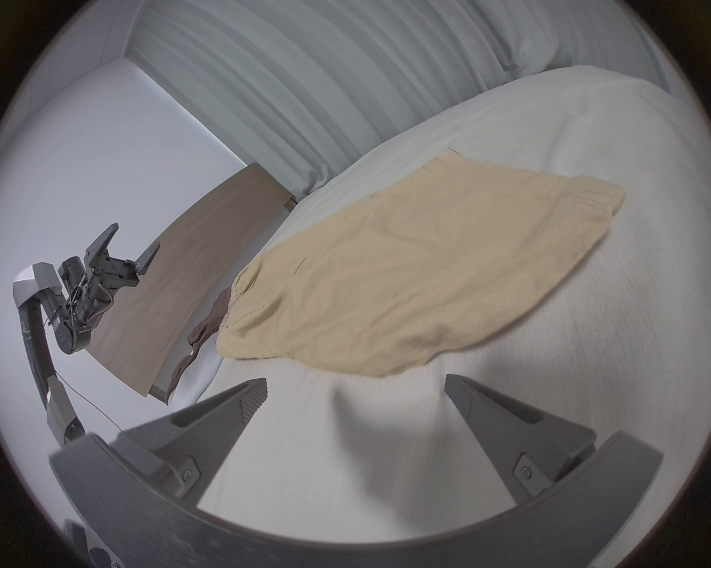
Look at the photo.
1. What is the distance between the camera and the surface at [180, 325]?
696 millimetres, roughly.
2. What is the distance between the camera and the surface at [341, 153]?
1036 millimetres, roughly.
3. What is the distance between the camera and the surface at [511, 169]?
132 millimetres, roughly.
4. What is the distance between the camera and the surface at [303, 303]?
180 millimetres, roughly.
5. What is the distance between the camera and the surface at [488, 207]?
128 millimetres, roughly.
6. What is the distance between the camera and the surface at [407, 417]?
86 millimetres, roughly.
